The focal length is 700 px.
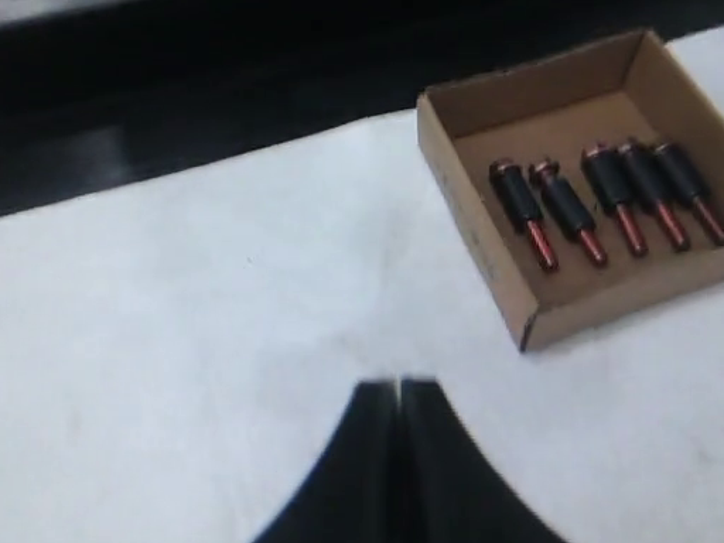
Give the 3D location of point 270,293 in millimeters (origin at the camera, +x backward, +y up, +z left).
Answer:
(-416, -13, 54)

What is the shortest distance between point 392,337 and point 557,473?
0.367ft

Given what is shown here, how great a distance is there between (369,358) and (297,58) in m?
0.252

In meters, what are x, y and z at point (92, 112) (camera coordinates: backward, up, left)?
(-0.502, 0.113, 0.191)

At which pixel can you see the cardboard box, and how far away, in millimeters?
(645, 284), 363 millimeters

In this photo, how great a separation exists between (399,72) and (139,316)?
24.9cm

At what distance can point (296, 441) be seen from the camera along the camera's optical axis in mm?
370

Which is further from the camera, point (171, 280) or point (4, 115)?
point (4, 115)

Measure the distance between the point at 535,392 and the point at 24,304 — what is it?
11.68 inches

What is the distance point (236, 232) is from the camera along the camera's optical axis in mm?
440

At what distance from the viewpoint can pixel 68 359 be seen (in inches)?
15.81

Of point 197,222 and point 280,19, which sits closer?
point 197,222

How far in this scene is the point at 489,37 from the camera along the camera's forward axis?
52.3 centimetres

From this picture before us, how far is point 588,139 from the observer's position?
0.459 meters

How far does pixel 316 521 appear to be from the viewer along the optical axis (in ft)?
0.254

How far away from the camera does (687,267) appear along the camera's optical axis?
36.5cm

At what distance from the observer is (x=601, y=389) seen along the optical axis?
0.374 meters

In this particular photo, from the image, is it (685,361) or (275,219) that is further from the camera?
(275,219)
